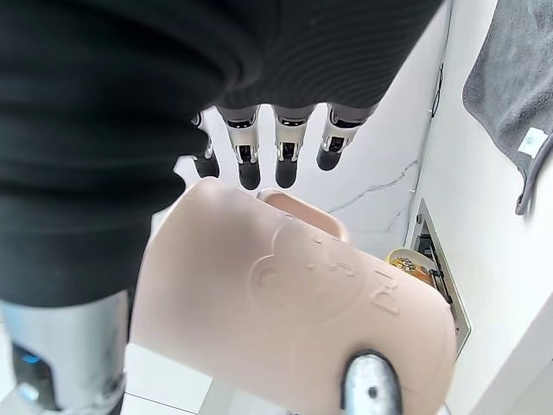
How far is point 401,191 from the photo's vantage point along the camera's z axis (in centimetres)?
80.1

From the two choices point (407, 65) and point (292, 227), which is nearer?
point (292, 227)

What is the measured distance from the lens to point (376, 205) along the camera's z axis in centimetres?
84.7

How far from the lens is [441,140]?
594 millimetres

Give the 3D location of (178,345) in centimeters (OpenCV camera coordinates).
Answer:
(-3.4, 4.8, 10.9)

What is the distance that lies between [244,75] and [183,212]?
70 mm

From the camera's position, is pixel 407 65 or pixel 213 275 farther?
pixel 407 65

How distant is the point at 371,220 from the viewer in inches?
34.65

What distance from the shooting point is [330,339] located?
10.6 centimetres

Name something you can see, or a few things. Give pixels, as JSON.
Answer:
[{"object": "beige-pink cup", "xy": [294, 320]}]

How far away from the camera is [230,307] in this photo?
10.9 centimetres

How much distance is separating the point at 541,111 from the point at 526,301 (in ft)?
0.64

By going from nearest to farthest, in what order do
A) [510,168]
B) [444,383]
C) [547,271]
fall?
[444,383] < [547,271] < [510,168]

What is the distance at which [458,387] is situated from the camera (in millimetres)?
416

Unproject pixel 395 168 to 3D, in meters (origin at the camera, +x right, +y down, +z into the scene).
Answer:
(0.376, -0.159, 0.768)

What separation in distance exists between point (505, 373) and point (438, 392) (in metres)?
0.33

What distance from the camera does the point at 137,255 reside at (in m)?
0.06

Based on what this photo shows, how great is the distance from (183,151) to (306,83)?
0.124ft
